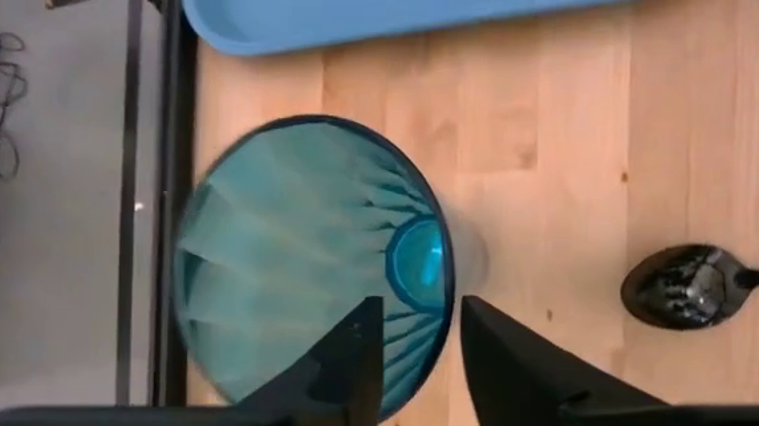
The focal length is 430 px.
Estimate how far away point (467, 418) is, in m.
0.248
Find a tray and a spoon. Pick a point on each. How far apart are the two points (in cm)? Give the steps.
Tray: pixel (248, 27), depth ≈ 30.7 cm
Spoon: pixel (688, 287), depth ≈ 18.8 cm
Difference across the image ≈ 29.1 cm
Depth difference = 30.7 - 18.8 = 11.9 cm
Total distance = √(difference across the image² + depth difference²) = √(29.1² + 11.9²) = 31.4 cm
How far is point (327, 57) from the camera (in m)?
0.287
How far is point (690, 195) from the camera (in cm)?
21.1
